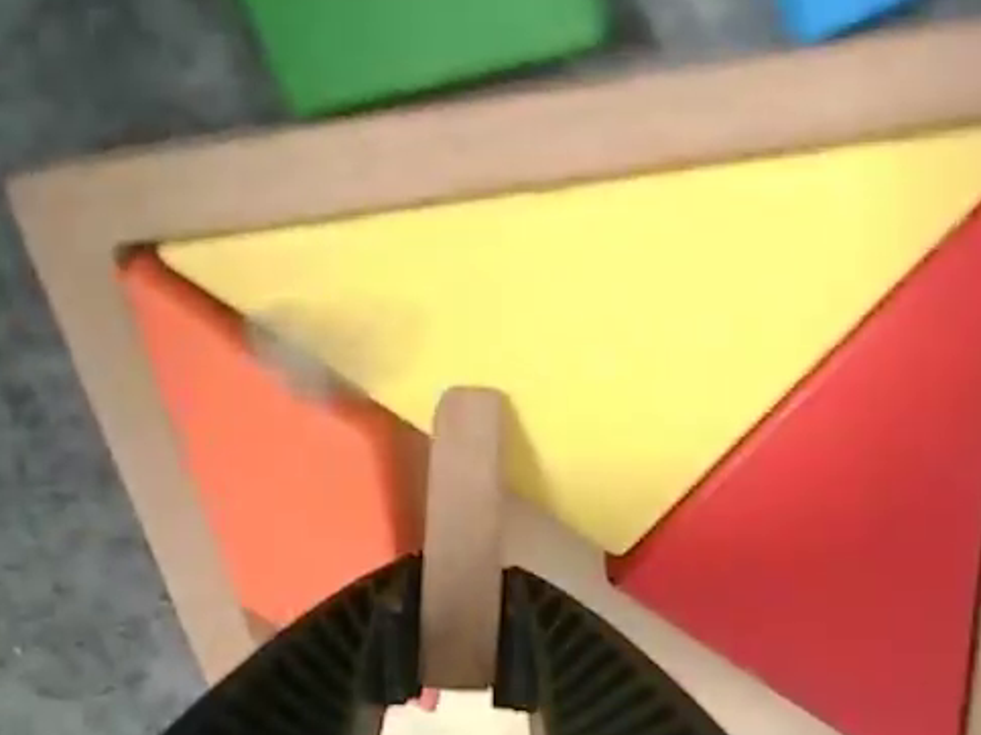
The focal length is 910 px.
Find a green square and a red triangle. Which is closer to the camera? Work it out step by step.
Green square: pixel (421, 19), depth: about 9.7 cm
Red triangle: pixel (868, 506), depth: about 12.2 cm
Compare the depths: 9.7 < 12.2
Answer: green square
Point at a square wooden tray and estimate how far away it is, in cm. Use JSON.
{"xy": [522, 130], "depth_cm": 10.4}
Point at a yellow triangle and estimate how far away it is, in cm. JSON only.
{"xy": [665, 303], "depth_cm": 11.1}
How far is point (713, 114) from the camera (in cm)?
10.2
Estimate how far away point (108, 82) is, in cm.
10.9
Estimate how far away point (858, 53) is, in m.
0.099
